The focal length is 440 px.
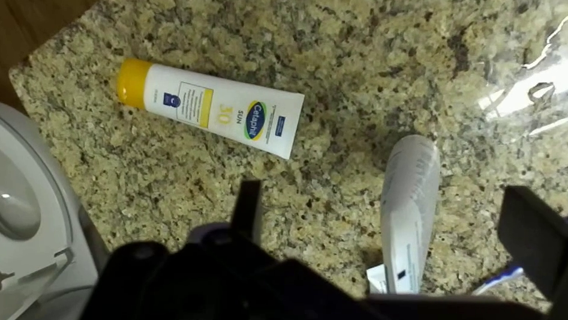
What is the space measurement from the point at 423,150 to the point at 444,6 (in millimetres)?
110

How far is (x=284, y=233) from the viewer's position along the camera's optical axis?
0.417 m

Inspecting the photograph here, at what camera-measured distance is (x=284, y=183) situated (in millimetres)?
402

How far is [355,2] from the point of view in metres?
0.336

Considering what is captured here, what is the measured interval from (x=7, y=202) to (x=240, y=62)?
1.107 metres

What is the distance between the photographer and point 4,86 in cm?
159.7

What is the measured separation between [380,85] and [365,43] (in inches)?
1.39

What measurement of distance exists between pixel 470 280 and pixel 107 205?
36.7 centimetres

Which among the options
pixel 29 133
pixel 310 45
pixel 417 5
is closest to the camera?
pixel 417 5

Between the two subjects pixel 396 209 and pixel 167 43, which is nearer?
pixel 396 209

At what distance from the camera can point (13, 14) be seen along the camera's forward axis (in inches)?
58.96

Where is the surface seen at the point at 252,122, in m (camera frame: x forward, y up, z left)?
(0.382, 0.033, 0.027)

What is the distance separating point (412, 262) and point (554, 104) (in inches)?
7.98

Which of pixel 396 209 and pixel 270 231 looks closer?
pixel 396 209

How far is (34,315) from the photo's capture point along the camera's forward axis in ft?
3.467

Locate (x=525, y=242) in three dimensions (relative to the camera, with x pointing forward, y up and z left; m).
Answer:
(0.140, -0.027, -0.078)

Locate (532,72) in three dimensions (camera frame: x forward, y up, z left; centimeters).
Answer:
(31.1, 6.3, -18.1)

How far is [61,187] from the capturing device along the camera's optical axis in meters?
1.098

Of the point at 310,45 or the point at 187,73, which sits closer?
the point at 310,45

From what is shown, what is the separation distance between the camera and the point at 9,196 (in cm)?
120.8

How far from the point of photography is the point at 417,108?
1.129 feet

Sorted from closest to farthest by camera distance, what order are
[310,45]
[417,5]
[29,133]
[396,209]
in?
[396,209], [417,5], [310,45], [29,133]

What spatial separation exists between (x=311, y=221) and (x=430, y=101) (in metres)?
0.151
